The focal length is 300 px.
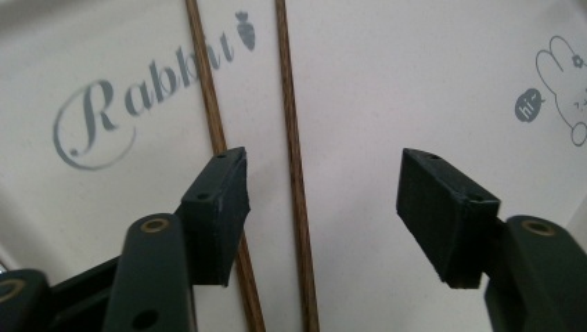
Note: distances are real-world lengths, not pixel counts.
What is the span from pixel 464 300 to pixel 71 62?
221 millimetres

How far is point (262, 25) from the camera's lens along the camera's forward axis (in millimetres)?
150

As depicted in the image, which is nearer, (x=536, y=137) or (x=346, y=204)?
(x=346, y=204)

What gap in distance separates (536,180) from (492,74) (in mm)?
76

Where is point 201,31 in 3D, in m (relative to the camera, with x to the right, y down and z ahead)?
(-0.043, -0.063, 0.139)

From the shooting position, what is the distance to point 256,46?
148 mm

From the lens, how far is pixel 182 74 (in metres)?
0.134

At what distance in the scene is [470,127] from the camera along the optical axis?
184mm

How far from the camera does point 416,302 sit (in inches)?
6.06

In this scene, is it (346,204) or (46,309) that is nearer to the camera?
(46,309)

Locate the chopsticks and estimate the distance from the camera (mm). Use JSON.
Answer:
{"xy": [294, 172], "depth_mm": 143}

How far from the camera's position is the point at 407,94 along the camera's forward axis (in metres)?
0.173

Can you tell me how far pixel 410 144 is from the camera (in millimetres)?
168

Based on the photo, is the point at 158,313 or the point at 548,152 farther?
the point at 548,152

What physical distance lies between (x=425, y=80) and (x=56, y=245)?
0.197 m

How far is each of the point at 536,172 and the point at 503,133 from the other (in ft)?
0.116

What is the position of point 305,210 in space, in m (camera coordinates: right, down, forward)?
(0.005, 0.021, 0.142)

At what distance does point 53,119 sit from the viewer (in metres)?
0.116
